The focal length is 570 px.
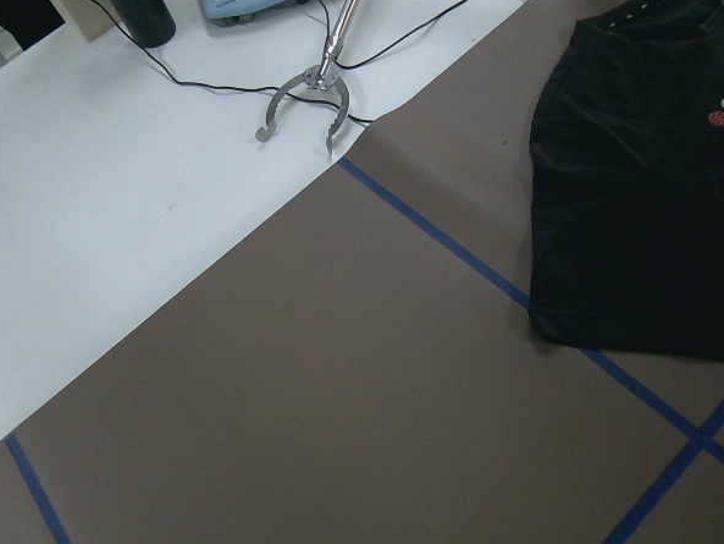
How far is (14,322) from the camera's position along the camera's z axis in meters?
0.687

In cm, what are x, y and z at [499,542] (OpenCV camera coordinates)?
(9.7, 18.9, 39.5)

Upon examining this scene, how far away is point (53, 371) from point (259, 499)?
348mm

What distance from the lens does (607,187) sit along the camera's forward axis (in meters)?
0.514

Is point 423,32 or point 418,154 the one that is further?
point 423,32

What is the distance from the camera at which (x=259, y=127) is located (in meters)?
0.780

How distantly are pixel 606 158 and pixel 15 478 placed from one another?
0.595 metres

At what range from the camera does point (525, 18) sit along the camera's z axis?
0.644 meters

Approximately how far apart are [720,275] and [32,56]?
1047 millimetres

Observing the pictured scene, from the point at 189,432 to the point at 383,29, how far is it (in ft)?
2.075

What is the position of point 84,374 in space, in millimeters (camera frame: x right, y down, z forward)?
(-254, 94, 515)

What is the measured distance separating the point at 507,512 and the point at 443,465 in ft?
0.179

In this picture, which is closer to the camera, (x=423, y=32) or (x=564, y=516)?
(x=564, y=516)

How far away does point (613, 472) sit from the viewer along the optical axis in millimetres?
405

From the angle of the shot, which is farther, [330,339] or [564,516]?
[330,339]

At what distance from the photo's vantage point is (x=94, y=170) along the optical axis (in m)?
0.795

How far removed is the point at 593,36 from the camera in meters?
0.604

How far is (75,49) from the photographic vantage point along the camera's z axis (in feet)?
3.097

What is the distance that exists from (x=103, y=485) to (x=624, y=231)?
1.602 ft

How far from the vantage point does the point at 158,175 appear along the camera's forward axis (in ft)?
2.521

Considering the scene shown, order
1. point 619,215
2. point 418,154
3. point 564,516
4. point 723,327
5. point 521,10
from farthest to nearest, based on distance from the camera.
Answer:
point 521,10
point 418,154
point 619,215
point 723,327
point 564,516

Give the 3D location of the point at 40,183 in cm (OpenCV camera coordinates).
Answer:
(-45.6, -12.5, 80.1)

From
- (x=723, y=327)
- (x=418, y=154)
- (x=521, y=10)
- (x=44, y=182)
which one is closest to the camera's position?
(x=723, y=327)
